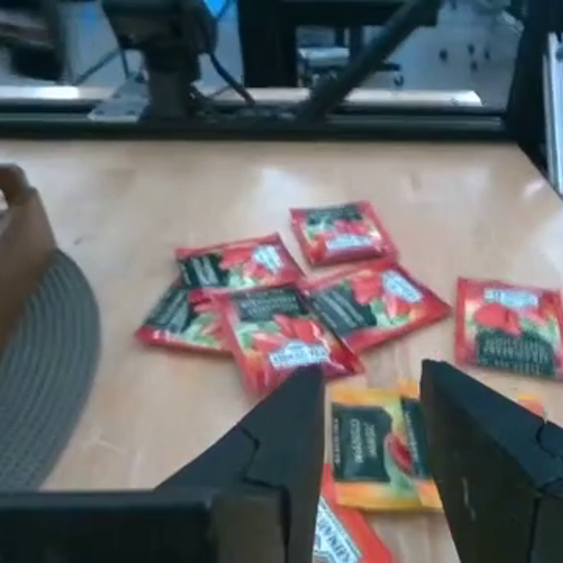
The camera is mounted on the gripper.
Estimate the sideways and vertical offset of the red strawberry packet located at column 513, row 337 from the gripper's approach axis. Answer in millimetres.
right by 98mm, down by 70mm

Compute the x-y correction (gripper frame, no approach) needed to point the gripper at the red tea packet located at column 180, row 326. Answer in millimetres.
left by 92mm, down by 65mm

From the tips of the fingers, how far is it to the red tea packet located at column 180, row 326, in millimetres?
203mm

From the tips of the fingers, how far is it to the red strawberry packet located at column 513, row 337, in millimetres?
204mm

